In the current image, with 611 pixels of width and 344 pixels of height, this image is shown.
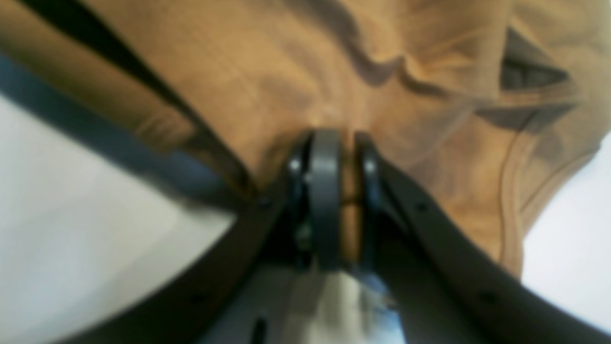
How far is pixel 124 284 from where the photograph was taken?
0.117 metres

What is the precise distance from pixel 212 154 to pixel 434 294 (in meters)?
0.083

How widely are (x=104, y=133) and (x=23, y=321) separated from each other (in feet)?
0.205

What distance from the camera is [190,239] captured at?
122mm

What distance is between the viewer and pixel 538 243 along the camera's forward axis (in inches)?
5.48

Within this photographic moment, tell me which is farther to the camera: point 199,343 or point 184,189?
point 184,189

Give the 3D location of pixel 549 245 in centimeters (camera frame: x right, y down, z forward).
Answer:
(11.0, 3.3, 14.0)

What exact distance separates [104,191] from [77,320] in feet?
0.135

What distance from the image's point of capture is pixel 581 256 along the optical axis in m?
0.141

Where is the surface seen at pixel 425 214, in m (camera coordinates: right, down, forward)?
(0.028, 0.010, 0.076)

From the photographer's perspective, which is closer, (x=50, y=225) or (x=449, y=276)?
(x=449, y=276)

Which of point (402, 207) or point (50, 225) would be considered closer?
point (402, 207)

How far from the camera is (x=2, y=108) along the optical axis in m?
0.118

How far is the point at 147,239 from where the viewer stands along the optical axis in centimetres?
12.1

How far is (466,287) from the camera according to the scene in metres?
0.055

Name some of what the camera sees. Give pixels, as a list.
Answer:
- T-shirt [340, 61]

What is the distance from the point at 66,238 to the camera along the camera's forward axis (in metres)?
0.116
